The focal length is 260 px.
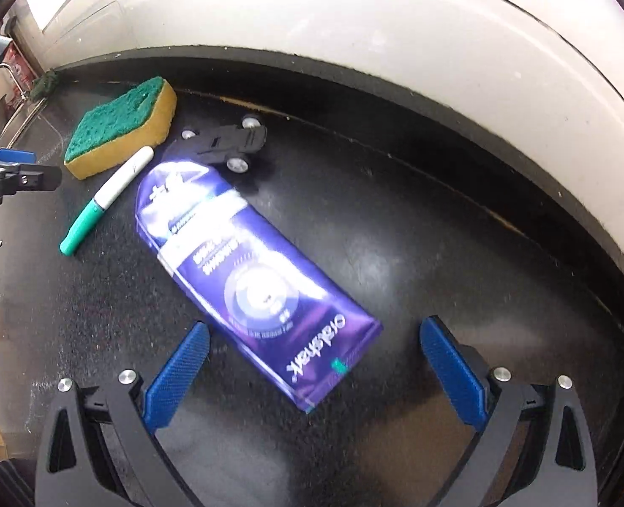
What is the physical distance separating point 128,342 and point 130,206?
8.2 centimetres

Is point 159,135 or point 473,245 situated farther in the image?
point 159,135

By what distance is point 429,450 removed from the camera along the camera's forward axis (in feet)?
0.284

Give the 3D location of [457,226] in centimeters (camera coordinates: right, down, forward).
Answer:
(7.8, -1.4, 12.4)

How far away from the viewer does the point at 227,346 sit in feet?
0.353

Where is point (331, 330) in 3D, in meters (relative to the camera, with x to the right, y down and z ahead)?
(0.008, 0.030, 0.098)

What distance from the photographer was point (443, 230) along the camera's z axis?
12.3 centimetres

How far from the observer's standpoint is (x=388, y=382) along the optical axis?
10.1 cm

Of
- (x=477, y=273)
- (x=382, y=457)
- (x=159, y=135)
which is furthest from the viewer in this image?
(x=159, y=135)

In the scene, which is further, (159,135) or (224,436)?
(159,135)

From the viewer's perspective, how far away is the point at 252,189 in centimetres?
13.2

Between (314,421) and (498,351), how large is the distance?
97 mm

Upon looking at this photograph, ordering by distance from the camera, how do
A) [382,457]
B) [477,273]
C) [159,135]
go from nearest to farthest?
[382,457] < [477,273] < [159,135]

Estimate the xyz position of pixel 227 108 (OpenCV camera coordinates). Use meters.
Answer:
(-0.060, -0.102, 0.156)

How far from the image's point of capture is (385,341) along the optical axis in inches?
4.21

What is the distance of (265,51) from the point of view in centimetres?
12.6

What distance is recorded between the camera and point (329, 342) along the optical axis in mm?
97

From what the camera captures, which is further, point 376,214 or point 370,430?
point 376,214

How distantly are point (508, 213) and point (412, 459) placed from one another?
145 millimetres

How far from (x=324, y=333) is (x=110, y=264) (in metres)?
0.127

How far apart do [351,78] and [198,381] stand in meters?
0.173

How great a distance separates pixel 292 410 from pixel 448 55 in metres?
0.185

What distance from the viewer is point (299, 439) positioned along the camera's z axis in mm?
93
